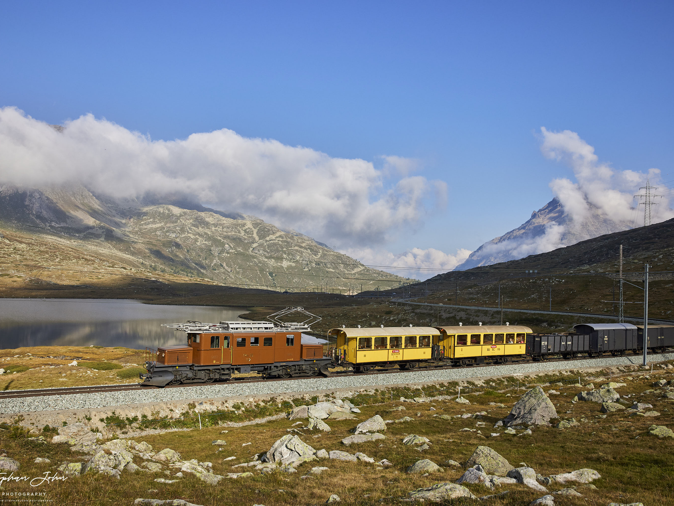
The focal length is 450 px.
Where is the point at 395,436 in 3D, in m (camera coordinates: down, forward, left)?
(11.43, 28.06, -3.62)

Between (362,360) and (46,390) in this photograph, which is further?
(362,360)

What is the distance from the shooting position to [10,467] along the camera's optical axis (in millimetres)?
18347

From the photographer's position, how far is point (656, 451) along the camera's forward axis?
21434 millimetres

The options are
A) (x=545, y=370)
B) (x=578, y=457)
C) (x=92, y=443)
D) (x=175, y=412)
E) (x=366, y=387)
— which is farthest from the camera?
(x=545, y=370)

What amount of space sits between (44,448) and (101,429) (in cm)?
632

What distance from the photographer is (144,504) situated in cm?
1469

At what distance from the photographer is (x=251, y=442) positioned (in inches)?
1079

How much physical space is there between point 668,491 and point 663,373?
126ft

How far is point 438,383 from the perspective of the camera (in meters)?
44.7

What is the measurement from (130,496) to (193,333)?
23180 mm

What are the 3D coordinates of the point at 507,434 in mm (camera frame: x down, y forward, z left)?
(11150, 27696, -10420)

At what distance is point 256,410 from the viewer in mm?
35556

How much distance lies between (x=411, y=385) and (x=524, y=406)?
14029mm

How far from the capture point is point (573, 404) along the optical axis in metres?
35.6

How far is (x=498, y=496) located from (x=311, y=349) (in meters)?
28.3

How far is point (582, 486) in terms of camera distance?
17.4m

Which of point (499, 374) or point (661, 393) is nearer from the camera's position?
point (661, 393)

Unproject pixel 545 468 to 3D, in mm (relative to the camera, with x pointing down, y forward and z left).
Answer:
(9612, 20115, -9250)

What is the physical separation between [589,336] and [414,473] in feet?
160

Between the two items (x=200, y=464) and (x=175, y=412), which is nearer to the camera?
(x=200, y=464)

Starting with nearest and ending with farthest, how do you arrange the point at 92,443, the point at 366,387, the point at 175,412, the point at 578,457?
the point at 578,457 < the point at 92,443 < the point at 175,412 < the point at 366,387

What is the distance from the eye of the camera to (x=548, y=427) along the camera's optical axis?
93.7 ft
